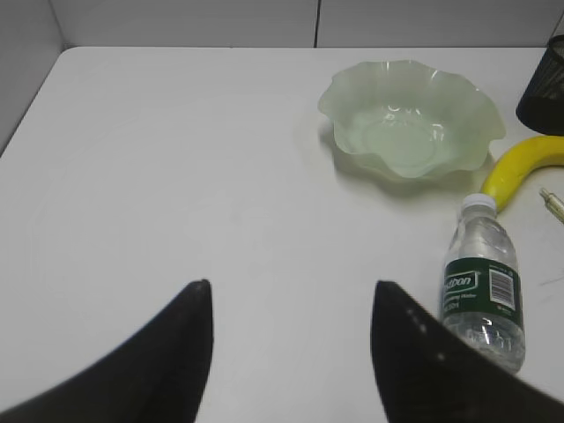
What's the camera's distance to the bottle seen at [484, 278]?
Approx. 34.8cm.

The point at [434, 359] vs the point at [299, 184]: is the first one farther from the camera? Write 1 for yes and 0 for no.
0

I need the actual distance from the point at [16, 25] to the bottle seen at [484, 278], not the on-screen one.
Approx. 59.6cm.

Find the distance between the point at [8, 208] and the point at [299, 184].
Approx. 30.4cm.

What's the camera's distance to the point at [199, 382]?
Approx. 10.5cm.

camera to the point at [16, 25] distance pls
Approx. 54.2cm.

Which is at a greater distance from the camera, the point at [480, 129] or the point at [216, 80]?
The point at [216, 80].

